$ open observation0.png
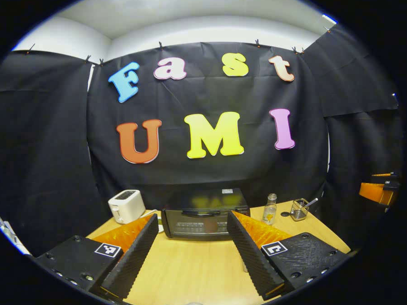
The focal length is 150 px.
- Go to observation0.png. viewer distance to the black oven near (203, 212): 451 millimetres
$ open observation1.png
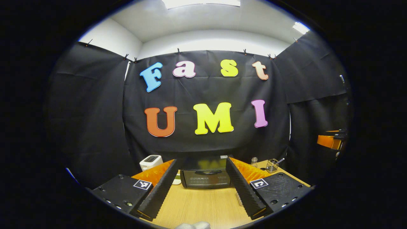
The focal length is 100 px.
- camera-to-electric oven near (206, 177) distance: 449 millimetres
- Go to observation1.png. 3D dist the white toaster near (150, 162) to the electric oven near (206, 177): 391 millimetres
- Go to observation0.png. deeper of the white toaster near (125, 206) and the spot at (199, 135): The spot at (199, 135)
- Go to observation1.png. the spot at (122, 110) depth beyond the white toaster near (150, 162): 161 millimetres
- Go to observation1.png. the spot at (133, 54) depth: 807 millimetres
